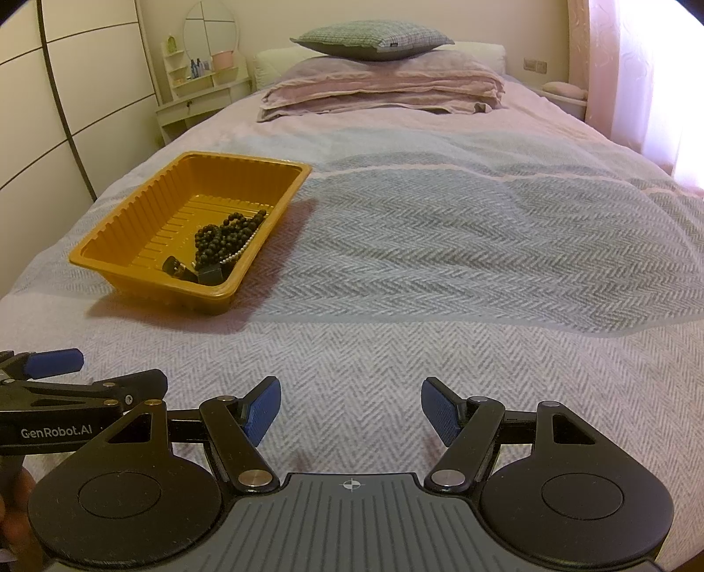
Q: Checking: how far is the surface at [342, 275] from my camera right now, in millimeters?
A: 319 mm.
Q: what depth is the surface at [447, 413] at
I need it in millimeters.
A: 99 mm.
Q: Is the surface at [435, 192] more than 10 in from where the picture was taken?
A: Yes.
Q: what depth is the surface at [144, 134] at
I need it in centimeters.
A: 165 cm.
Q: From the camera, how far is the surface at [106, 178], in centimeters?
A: 141 cm.
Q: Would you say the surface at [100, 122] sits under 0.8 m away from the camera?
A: No.
